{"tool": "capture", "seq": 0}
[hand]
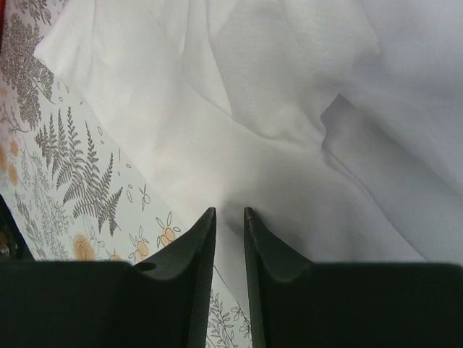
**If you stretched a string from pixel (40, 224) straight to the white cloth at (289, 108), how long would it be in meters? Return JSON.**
{"value_m": 0.334}

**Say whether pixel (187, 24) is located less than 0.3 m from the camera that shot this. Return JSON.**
{"value": true}

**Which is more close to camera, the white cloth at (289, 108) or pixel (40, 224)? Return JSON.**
{"value": "white cloth at (289, 108)"}

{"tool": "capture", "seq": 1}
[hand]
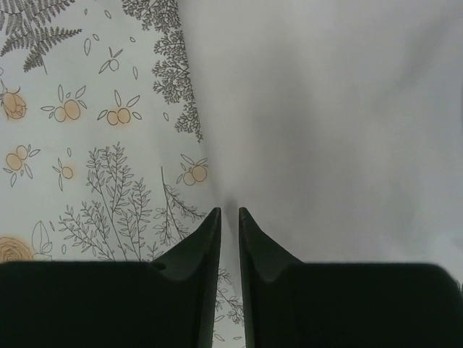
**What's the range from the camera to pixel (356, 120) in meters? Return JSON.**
{"value_m": 0.158}

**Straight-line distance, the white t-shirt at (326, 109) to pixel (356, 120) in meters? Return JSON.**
{"value_m": 0.018}

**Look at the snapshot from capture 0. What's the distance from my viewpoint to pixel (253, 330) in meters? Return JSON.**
{"value_m": 0.104}

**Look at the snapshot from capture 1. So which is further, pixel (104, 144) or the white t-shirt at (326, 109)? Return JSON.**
{"value": "pixel (104, 144)"}

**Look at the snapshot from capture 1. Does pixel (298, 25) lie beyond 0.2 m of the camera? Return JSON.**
{"value": false}

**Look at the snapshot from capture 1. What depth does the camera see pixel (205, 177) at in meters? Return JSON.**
{"value_m": 0.180}

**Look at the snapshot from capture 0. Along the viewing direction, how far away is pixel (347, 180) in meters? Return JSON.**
{"value_m": 0.120}

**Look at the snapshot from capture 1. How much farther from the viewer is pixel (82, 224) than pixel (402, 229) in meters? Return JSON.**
{"value_m": 0.036}

